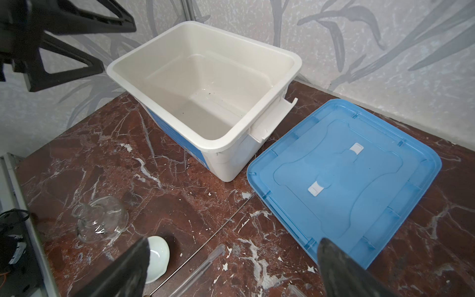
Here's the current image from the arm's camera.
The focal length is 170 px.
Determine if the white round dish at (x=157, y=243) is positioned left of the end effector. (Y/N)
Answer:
Y
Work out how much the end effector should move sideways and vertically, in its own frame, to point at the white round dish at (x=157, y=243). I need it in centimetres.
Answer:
left 13.0, then down 18.9
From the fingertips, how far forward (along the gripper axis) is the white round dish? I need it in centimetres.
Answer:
13.7
